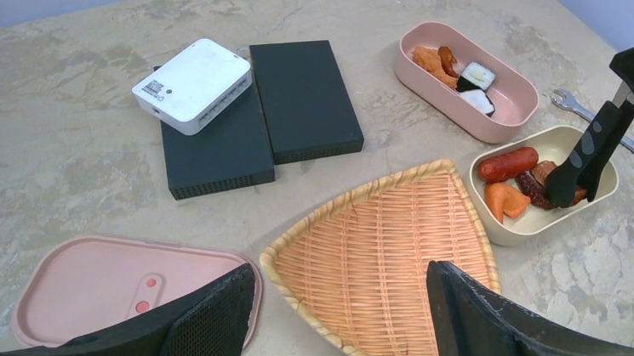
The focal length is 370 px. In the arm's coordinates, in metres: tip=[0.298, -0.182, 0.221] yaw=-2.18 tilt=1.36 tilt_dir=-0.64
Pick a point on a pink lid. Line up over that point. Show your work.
Pink lid: at (104, 278)
Going straight down, the gripper lands at: (324, 337)
Gap right in the image: about -0.192 m
Gap up in the image: about 0.048 m
Image right, in the arm's axes = (cos(yaw), sin(yaw)) = (cos(-2.18), sin(-2.18)) = (-0.572, -0.820)
Image up, in the arm's axes = (-sin(yaw), cos(yaw)) = (0.820, -0.572)
Move = gap right * image right + gap up * image up = -0.192 * (-0.572, -0.820) + 0.048 * (0.820, -0.572) = (0.149, 0.130) m
New position = tip + move = (0.298, -0.182) + (0.149, 0.130) = (0.447, -0.052) m
Length of the move = sqrt(0.149^2 + 0.130^2) = 0.198 m
Lined up before moving (within 0.02 m)? 0.198 >= 0.02, so no
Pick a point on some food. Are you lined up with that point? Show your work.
Food: at (507, 201)
Going straight down, the gripper lands at: (324, 337)
Gap right in the image: about 0.195 m
Gap up in the image: about 0.153 m
Image right, in the arm's axes = (cos(yaw), sin(yaw)) = (cos(-2.18), sin(-2.18)) = (-0.572, -0.820)
Image up, in the arm's axes = (-sin(yaw), cos(yaw)) = (0.820, -0.572)
Move = gap right * image right + gap up * image up = 0.195 * (-0.572, -0.820) + 0.153 * (0.820, -0.572) = (0.014, -0.247) m
New position = tip + move = (0.298, -0.182) + (0.014, -0.247) = (0.312, -0.429) m
Length of the move = sqrt(0.014^2 + (-0.247)^2) = 0.247 m
Lined up (within 0.02 m)? 0.247 >= 0.02, so no
